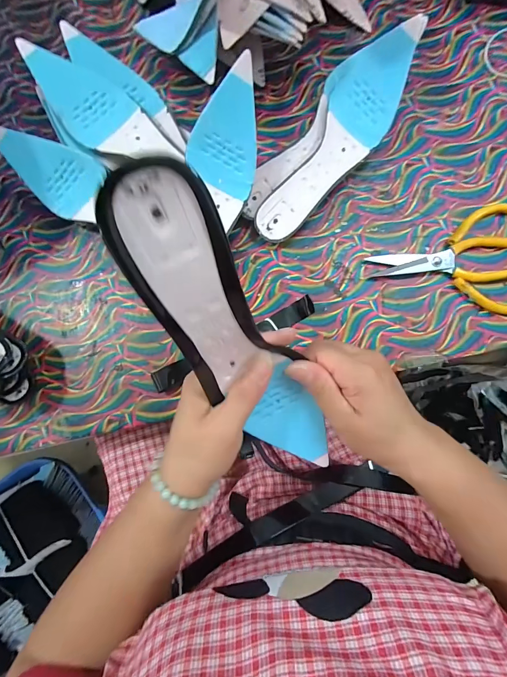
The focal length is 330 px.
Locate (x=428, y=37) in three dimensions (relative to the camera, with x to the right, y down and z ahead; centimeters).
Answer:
(22.4, -38.6, 42.7)

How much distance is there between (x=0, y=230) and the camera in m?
0.418

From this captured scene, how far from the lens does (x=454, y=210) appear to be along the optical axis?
0.388 meters

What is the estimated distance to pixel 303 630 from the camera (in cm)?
19.7

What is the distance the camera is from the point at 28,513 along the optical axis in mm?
850

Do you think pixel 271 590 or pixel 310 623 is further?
pixel 271 590

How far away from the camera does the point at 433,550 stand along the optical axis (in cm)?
37.9

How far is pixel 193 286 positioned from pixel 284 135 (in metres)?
0.343

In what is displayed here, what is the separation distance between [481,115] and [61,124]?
492 mm

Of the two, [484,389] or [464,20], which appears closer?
[464,20]

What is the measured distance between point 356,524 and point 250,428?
20.7 cm

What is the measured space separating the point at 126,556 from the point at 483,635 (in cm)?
24.8

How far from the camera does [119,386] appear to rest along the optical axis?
1.257 ft

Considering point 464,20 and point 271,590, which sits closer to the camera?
point 271,590

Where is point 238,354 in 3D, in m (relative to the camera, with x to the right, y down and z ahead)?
(-0.011, 0.011, 0.226)

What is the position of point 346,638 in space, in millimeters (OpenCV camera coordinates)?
(55, 176, 191)

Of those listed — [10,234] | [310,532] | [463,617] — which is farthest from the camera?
[10,234]

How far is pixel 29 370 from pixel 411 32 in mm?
555

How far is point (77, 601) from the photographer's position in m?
0.265

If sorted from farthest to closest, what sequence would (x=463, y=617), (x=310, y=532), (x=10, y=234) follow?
1. (x=10, y=234)
2. (x=310, y=532)
3. (x=463, y=617)

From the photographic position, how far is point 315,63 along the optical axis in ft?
1.402

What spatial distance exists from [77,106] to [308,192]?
0.274 metres

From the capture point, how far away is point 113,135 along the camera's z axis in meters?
0.382
